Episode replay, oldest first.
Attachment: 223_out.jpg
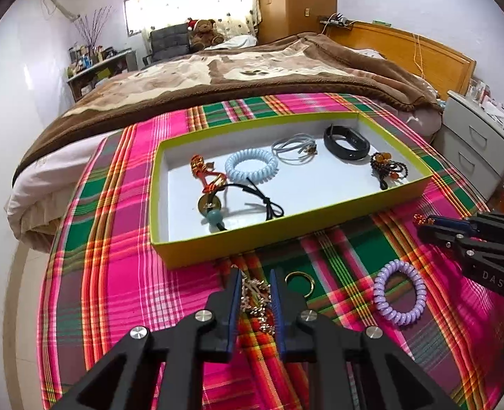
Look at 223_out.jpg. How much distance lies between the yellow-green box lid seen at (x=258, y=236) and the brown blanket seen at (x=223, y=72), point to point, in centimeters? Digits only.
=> 96.1
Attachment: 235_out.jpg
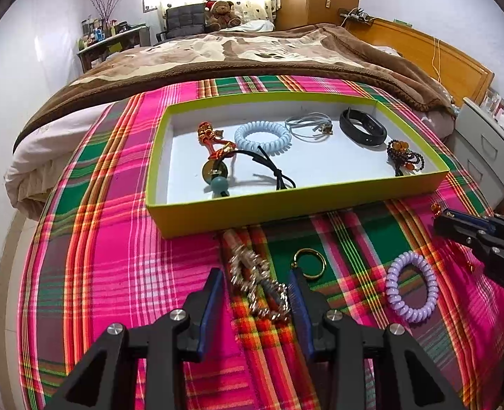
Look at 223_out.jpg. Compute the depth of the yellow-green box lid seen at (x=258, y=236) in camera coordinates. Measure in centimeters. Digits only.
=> 14.9
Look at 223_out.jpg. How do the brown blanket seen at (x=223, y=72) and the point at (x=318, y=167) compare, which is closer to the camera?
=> point at (x=318, y=167)
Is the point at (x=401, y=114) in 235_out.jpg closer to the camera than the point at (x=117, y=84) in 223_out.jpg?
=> Yes
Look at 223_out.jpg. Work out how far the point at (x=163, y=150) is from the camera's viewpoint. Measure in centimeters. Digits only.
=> 22.9
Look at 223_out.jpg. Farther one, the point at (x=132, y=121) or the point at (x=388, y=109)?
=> point at (x=388, y=109)
